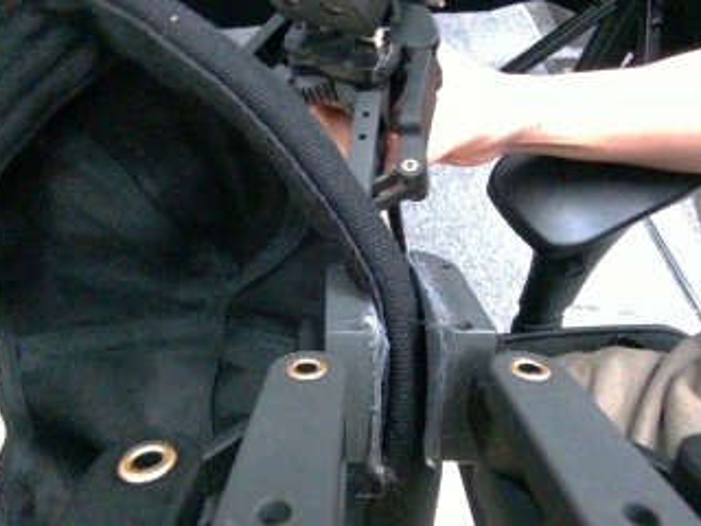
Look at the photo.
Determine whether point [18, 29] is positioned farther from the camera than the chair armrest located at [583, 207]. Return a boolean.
False

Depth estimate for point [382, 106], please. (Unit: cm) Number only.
19.0

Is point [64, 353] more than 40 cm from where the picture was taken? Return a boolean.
False

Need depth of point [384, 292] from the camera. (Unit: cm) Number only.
8.4

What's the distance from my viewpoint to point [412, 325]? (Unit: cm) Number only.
8.5

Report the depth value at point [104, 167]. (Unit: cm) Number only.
16.0

